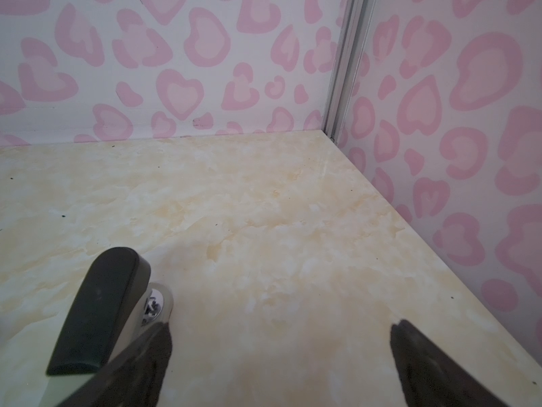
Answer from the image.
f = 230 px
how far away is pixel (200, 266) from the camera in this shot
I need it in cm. 22.1 cm.
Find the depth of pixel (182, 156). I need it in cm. 35.6 cm.
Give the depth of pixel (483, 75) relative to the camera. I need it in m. 0.241 m.
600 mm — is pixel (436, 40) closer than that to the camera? Yes.
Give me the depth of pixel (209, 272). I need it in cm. 21.7 cm.
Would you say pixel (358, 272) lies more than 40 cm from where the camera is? No.
